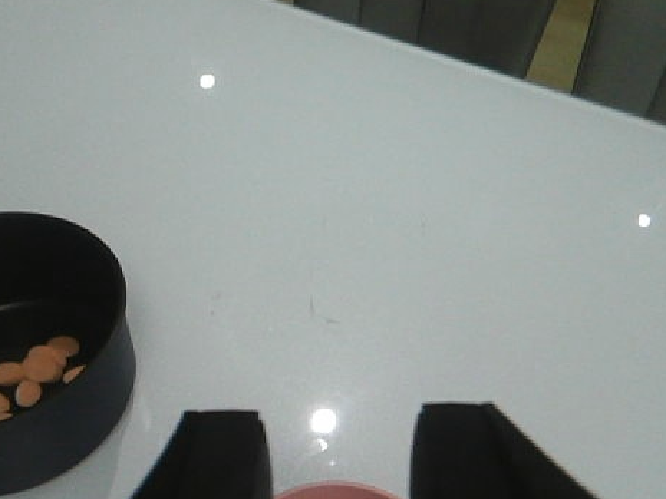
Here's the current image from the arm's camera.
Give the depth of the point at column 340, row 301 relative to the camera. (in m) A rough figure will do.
0.56 meters
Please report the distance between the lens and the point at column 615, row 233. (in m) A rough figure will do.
0.63 meters
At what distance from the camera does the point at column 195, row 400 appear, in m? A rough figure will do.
0.48 meters
